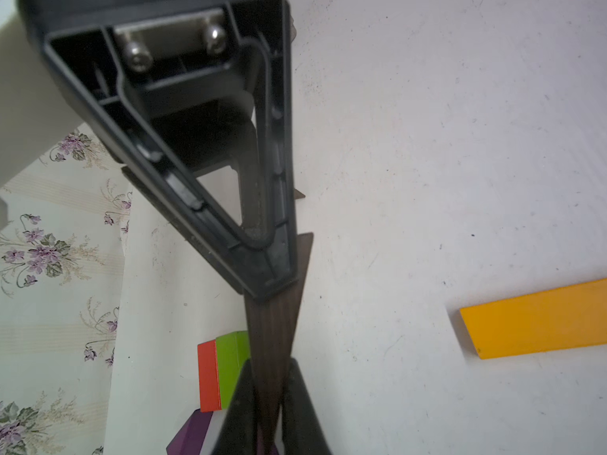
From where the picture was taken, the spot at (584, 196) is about 18.6 cm away.
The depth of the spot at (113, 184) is 52.6 cm.
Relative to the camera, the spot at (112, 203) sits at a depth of 51.3 cm.
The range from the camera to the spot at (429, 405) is 20.0 cm.
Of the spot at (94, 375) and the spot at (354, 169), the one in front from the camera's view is the spot at (354, 169).
